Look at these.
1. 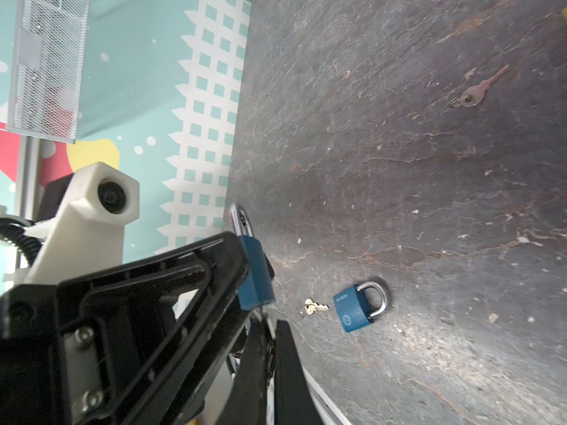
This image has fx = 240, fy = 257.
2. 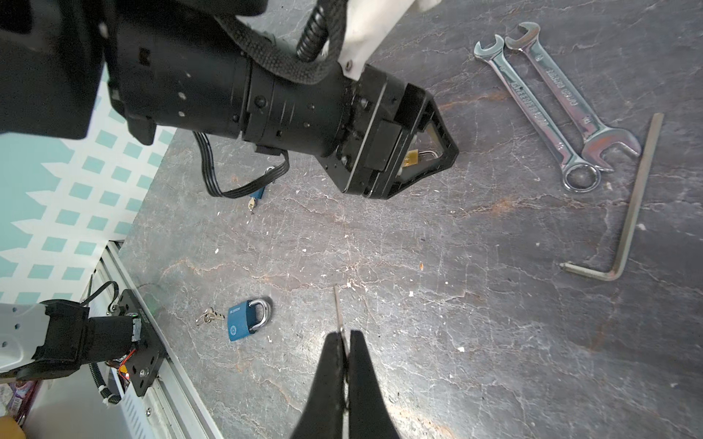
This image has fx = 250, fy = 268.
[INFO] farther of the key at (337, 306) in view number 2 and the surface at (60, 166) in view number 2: The surface at (60, 166) in view number 2.
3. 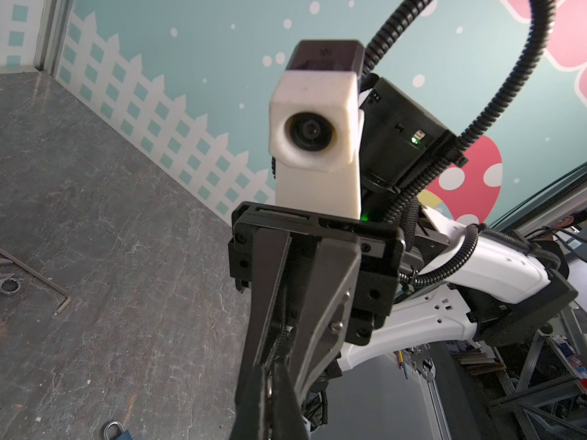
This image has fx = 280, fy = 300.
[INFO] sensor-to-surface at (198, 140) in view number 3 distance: 0.651 m.
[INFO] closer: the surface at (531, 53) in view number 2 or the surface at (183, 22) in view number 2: The surface at (183, 22) in view number 2.
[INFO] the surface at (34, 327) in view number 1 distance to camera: 0.081 m.
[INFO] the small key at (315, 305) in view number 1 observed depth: 0.323 m.
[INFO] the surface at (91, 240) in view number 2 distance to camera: 0.582 m.
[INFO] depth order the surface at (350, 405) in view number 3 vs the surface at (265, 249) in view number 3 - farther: The surface at (350, 405) in view number 3.
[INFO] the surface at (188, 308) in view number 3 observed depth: 0.471 m.
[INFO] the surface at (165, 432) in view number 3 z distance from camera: 0.343 m.
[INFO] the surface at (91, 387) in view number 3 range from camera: 0.317 m.
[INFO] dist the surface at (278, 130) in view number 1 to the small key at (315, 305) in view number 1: 0.290 m.
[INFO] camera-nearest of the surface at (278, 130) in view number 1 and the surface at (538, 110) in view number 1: The surface at (538, 110) in view number 1.
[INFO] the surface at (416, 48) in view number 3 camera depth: 0.518 m.
